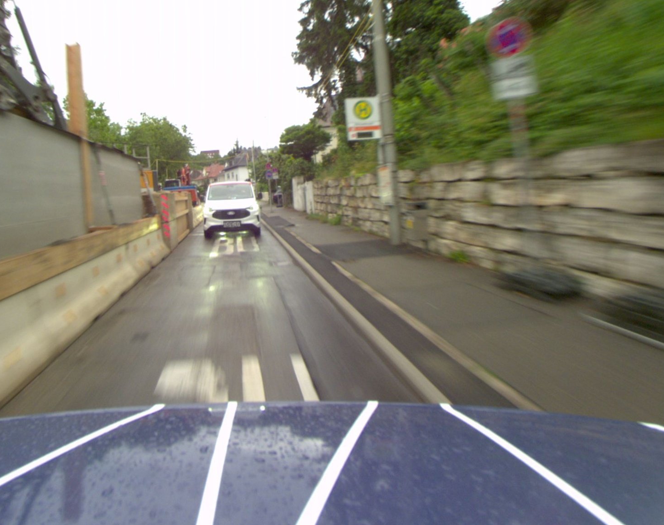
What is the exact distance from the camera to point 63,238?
5124 mm

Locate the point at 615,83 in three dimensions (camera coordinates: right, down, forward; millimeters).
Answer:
(3402, -2279, 5855)

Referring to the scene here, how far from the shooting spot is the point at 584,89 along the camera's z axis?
6006 mm

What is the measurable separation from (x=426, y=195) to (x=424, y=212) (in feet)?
3.89

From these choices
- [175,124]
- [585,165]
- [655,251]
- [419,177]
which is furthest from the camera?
[175,124]

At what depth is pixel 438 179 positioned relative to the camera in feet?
27.7

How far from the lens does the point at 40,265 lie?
3.87 meters

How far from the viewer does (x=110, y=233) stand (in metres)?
6.51

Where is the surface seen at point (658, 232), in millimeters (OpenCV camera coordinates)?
(2814, -332, 4550)

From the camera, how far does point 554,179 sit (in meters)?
5.72

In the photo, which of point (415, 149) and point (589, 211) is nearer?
point (589, 211)

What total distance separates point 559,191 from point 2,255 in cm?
633

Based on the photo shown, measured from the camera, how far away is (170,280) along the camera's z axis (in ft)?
25.7

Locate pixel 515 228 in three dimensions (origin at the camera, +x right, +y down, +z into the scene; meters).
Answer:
(2.35, -0.52, 6.36)

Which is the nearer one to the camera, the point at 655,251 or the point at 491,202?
the point at 655,251

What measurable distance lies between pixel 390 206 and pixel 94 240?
5.90 metres

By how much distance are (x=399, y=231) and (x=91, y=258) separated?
6.36m

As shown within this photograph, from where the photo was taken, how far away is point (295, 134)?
2588 cm

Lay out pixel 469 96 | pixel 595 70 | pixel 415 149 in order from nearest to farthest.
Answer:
1. pixel 595 70
2. pixel 469 96
3. pixel 415 149

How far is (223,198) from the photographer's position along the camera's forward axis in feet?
49.8

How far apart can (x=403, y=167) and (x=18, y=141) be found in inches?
367

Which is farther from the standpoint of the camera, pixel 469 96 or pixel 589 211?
pixel 469 96

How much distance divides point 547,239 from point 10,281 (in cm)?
595
